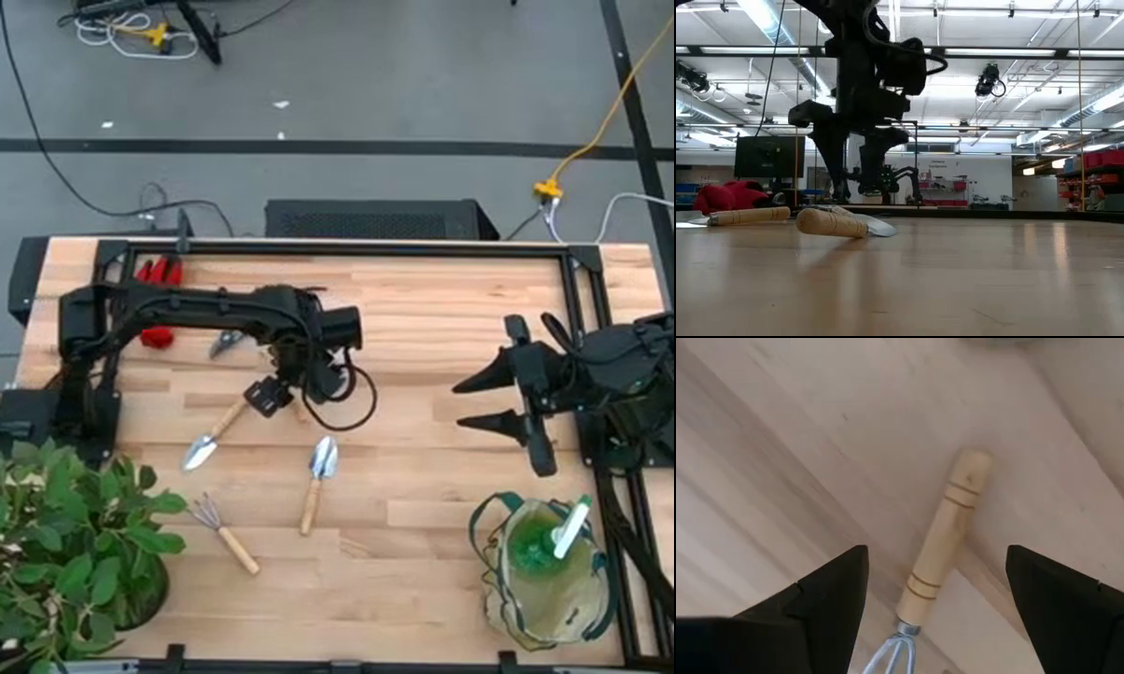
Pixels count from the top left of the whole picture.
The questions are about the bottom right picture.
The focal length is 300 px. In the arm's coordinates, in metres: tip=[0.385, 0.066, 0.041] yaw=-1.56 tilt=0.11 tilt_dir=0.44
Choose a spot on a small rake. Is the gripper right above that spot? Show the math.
Small rake: pixel (931, 582)
Spot straight below the gripper: (937, 526)
Error right in the picture: about -0.002 m
Error up in the picture: about -0.027 m
Picture right, in the arm's axes = (cos(yaw), sin(yaw)) = (cos(-1.56), sin(-1.56)) = (0.011, -1.000)
Picture up, in the arm's axes = (-sin(yaw), cos(yaw)) = (1.000, 0.011)
Move = error right * picture right + error up * picture up = -0.002 * (0.011, -1.000) + (-0.027) * (1.000, 0.011) = (-0.027, 0.002) m
Goal = tip + move = (0.385, 0.066) + (-0.027, 0.002) = (0.358, 0.068) m
Distance to move = sqrt((-0.027)^2 + 0.002^2) = 0.027 m
Lined up (within 0.02 m)? 0.027 >= 0.02, so no
